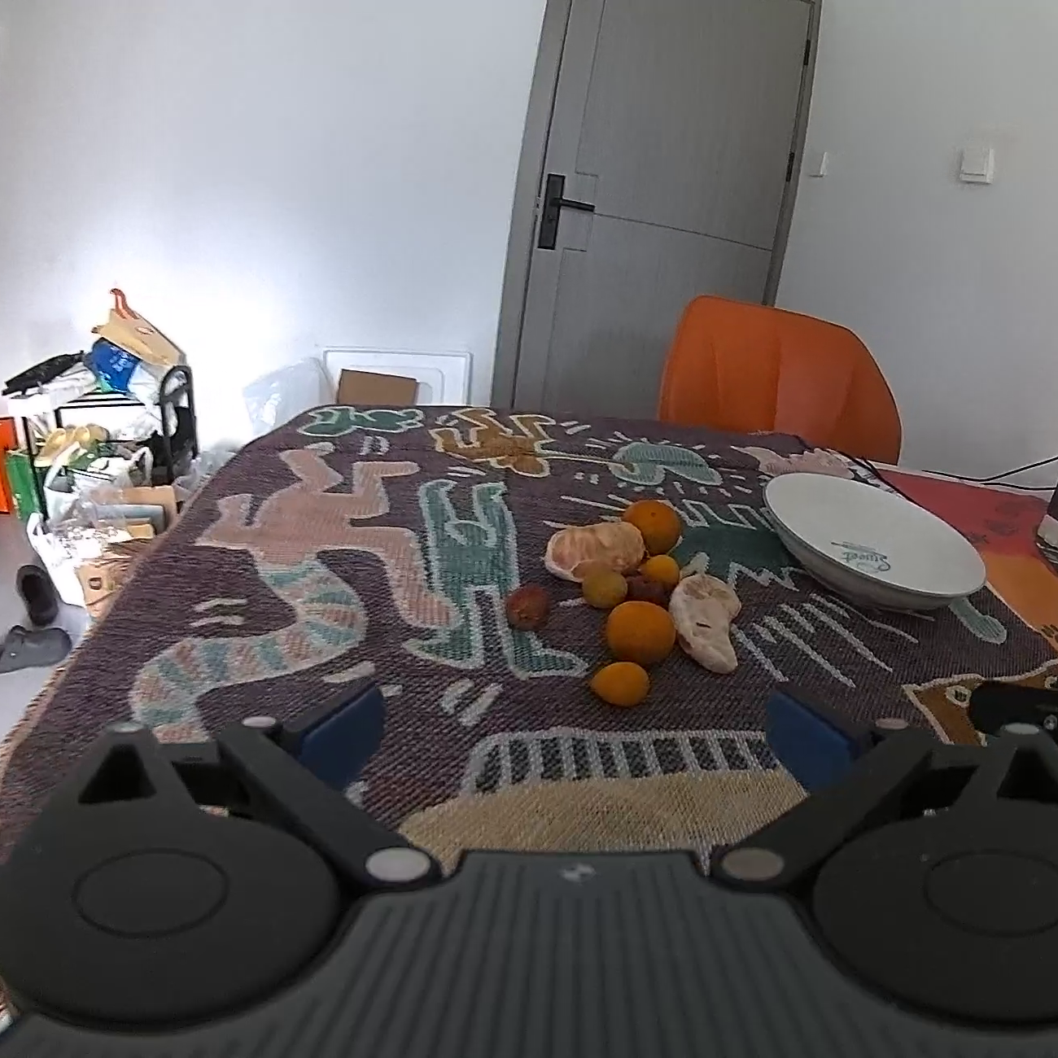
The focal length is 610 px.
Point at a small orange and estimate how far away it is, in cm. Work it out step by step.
Location: (621, 682)
Opposite edges: (589, 684), (649, 684)
Apparent size = 649 - 589 = 60 px
True size ~ 3.0 cm
Depth = focal length * true size / apparent size = 610 * 3.0 / 60 = 30.5 cm
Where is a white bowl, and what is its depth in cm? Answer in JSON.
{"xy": [869, 546], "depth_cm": 49.9}
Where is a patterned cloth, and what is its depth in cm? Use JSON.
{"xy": [324, 570], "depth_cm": 35.6}
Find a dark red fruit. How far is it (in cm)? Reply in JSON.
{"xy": [527, 607], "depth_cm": 33.6}
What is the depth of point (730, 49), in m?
1.394
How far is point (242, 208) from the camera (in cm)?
141.9
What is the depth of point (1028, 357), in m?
0.885
